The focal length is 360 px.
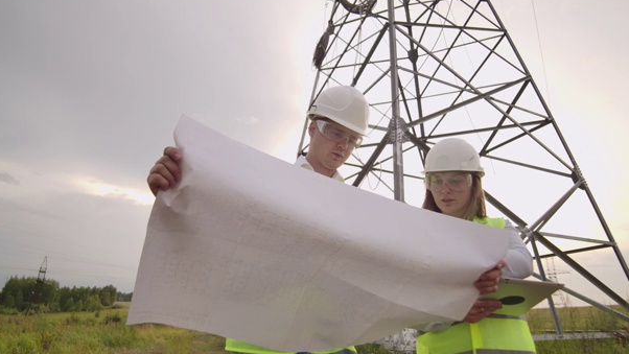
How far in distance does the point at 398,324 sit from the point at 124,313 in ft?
102

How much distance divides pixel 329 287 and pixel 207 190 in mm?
604

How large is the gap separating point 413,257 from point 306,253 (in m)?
0.46

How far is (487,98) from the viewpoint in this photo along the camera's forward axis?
5.68 meters

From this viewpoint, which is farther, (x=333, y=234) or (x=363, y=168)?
(x=363, y=168)

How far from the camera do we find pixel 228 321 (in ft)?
4.51

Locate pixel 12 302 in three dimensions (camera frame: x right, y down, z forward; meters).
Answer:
(-27.46, 11.39, 32.60)

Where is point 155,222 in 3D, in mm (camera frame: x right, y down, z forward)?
(-568, 164, 1282)

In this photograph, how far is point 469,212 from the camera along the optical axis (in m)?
2.22

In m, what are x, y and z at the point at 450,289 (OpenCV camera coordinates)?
(0.61, 0.50, 1.61)

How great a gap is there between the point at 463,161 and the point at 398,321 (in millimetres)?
1204

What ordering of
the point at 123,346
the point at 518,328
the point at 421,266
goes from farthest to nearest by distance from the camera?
the point at 123,346 → the point at 518,328 → the point at 421,266

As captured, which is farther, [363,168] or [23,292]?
[23,292]

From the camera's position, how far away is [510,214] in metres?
5.75

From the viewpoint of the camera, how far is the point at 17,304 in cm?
3217

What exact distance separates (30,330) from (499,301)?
16.2 metres

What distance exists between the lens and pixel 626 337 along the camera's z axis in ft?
20.0

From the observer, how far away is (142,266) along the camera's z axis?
1.28m

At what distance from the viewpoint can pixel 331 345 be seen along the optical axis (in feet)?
4.96

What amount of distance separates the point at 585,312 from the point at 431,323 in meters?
9.17

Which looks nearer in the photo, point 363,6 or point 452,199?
point 452,199

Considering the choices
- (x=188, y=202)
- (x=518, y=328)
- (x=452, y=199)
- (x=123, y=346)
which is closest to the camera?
(x=188, y=202)

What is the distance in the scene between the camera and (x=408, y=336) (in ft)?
15.1
